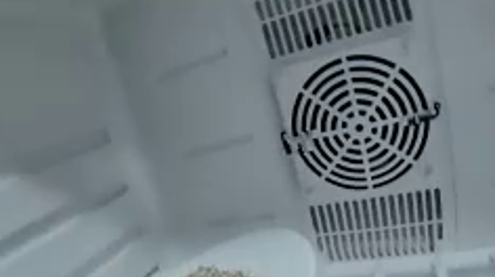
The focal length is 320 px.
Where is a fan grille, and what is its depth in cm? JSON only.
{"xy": [359, 124], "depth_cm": 17.5}
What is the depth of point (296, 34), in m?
0.177
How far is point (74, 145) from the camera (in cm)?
19.9
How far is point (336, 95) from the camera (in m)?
0.174
